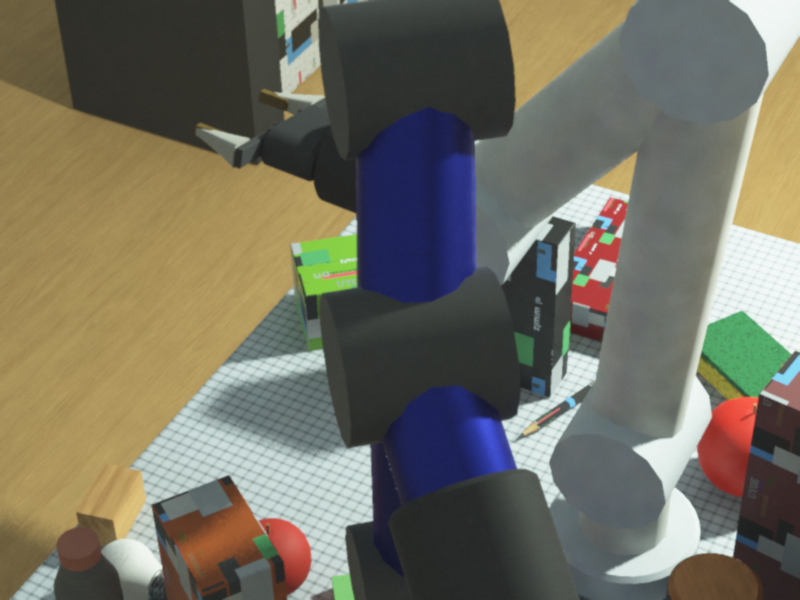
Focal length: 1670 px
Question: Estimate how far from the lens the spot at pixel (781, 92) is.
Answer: 299 cm

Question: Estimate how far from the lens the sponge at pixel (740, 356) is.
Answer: 148 cm

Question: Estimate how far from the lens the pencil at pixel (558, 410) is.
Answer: 146 cm

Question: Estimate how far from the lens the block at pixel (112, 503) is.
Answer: 135 cm

